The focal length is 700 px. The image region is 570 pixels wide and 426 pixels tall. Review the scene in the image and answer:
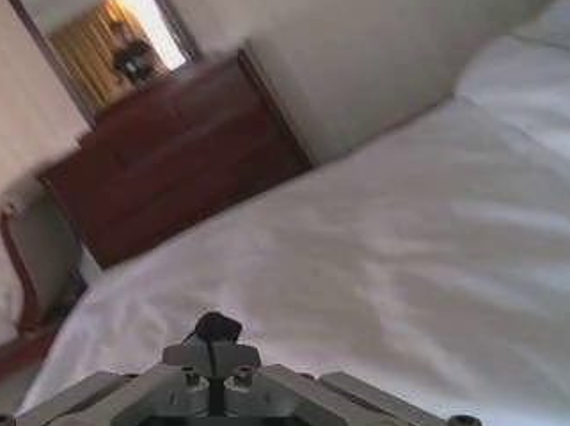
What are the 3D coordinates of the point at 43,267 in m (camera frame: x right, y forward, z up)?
(-1.164, 3.234, -0.265)

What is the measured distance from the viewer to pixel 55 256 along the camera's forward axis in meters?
3.346

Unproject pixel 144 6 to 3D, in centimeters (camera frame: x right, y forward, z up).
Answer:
(-70.5, 341.6, 104.4)

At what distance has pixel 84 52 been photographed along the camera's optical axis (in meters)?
3.475

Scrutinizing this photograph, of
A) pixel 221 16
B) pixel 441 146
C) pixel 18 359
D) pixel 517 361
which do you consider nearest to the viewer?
pixel 517 361

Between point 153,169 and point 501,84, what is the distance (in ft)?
6.834

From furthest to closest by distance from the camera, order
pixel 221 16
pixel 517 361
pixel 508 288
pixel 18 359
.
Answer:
1. pixel 221 16
2. pixel 18 359
3. pixel 508 288
4. pixel 517 361

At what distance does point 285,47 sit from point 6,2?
4.794 feet

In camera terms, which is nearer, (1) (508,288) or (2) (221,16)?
(1) (508,288)

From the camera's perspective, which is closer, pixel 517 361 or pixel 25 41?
pixel 517 361

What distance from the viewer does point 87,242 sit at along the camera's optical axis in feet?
10.931

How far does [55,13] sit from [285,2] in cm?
116.4

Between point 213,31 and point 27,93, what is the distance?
1.055m

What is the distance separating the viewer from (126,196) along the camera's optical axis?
326.2 cm

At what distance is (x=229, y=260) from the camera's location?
142.4 centimetres

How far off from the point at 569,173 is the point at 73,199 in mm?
2634

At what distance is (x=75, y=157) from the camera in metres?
3.204

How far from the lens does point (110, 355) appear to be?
130.3 cm

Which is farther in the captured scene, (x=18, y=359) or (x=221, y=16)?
(x=221, y=16)

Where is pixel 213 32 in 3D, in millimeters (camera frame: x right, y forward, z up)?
(-362, 3496, 915)

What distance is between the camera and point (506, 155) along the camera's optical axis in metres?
1.206

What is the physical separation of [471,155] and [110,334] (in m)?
0.784

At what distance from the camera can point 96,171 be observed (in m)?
3.225
